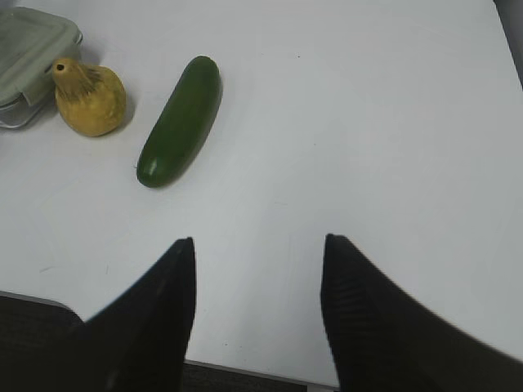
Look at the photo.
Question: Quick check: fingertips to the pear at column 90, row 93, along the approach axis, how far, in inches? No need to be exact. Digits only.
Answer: 12

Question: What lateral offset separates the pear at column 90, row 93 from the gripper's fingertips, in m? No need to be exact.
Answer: left by 0.16

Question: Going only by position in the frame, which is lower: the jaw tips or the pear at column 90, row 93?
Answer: the jaw tips

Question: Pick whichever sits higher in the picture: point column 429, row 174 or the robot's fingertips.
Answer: point column 429, row 174

